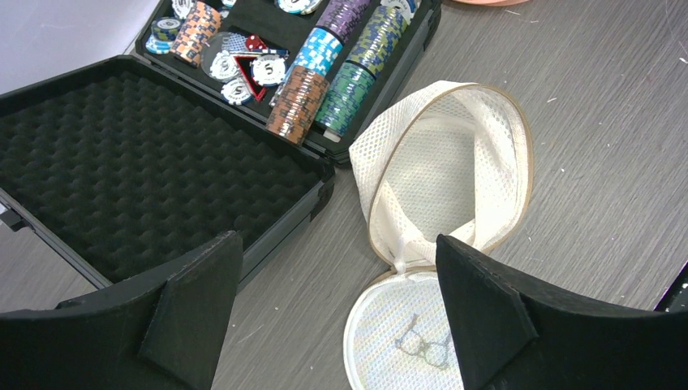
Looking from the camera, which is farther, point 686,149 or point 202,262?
point 686,149

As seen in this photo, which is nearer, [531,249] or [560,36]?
[531,249]

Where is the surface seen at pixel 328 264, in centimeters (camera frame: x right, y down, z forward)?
(-1.7, 7.4, 38.9)

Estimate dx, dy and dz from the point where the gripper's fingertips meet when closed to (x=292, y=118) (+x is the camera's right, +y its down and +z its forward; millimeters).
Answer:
(-46, -92, 179)

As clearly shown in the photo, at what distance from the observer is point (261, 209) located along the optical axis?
328 millimetres

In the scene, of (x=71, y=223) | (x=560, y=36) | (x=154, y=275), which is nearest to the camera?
(x=154, y=275)

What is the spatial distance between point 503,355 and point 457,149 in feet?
1.029

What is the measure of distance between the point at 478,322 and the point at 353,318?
0.278 m

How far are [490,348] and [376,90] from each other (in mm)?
302

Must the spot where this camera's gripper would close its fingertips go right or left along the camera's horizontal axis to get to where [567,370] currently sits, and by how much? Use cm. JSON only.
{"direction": "right", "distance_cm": 4.3}

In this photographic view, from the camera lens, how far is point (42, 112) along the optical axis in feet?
1.227

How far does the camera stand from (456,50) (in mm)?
402

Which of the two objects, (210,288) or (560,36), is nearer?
(210,288)

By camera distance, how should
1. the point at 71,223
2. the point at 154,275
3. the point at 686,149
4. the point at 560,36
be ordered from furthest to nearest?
the point at 560,36 → the point at 686,149 → the point at 71,223 → the point at 154,275

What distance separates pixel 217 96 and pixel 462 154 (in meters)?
0.282

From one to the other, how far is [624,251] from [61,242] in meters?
0.482

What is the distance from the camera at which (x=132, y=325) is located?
0.072 meters

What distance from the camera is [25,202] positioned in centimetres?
29.0

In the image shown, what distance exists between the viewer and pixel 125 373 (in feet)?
0.230

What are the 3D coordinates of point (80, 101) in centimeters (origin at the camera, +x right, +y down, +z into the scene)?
(-30.1, -11.0, 39.7)

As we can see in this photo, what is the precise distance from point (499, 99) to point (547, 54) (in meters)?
0.156

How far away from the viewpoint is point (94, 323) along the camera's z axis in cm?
6.1

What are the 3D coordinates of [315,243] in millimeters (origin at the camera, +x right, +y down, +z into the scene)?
(-32, 52, 397)

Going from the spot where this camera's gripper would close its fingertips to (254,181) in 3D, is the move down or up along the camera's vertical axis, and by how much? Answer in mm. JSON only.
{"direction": "up", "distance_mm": 33}

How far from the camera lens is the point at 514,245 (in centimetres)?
34.9

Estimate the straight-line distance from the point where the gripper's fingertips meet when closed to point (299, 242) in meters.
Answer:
0.259

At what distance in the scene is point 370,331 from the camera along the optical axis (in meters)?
0.360
